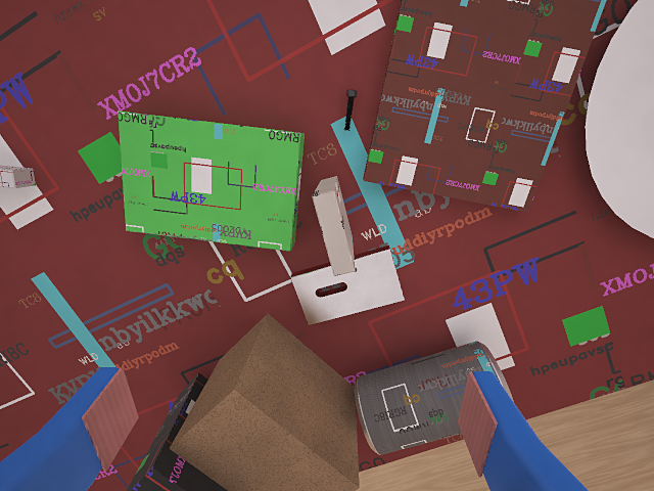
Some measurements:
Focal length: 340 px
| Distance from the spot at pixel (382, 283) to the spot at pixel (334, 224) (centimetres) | 11 |
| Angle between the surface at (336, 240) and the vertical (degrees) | 90 |
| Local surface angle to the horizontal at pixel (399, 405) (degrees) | 43 |
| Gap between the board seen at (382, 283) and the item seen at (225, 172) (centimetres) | 3 |
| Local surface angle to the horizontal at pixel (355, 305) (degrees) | 0 |
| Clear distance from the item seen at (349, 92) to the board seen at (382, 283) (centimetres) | 10 |
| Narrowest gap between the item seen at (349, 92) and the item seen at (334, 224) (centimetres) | 4 |
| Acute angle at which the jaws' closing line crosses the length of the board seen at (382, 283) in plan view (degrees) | 18 |
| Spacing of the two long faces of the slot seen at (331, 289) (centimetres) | 1 |
